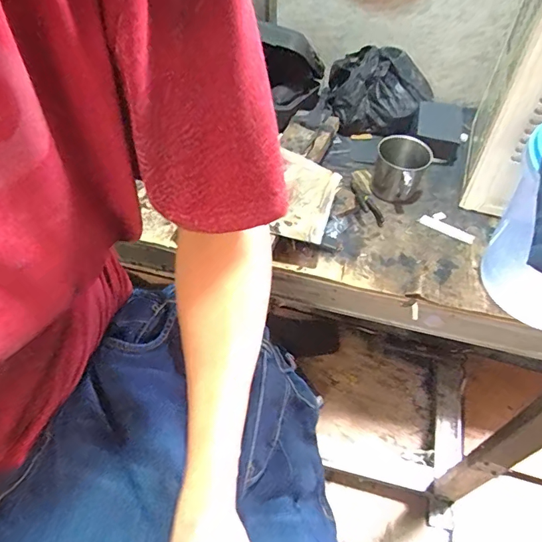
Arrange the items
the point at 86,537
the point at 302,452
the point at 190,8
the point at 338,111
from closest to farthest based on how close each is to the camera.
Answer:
1. the point at 190,8
2. the point at 86,537
3. the point at 302,452
4. the point at 338,111

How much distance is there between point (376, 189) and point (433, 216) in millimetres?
100

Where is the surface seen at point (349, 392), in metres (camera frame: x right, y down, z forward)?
(0.249, 0.388, 1.354)

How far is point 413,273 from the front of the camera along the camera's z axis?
0.613 meters

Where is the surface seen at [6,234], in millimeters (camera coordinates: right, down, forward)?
(-149, -20, 246)

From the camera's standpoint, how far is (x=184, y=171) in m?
0.291

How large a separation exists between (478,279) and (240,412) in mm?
419

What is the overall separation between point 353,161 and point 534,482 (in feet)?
3.574

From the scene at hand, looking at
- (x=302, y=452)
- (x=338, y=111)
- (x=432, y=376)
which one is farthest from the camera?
(x=432, y=376)

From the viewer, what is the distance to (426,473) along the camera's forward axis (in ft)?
3.856

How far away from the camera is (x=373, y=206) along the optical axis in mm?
693

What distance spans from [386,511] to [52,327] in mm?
1115

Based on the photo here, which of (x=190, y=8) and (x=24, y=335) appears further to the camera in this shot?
(x=24, y=335)

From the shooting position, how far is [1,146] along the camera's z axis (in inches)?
8.31

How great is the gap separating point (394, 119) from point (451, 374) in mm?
894

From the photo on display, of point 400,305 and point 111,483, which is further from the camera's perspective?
point 400,305

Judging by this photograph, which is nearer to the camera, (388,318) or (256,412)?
(256,412)

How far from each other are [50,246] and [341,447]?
117.3 cm

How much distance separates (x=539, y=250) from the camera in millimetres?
401

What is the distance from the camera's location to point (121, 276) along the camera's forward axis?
46.8cm

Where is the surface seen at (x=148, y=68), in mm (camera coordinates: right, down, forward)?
(-61, -101, 224)

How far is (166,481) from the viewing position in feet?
1.231

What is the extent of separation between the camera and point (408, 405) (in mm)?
1324
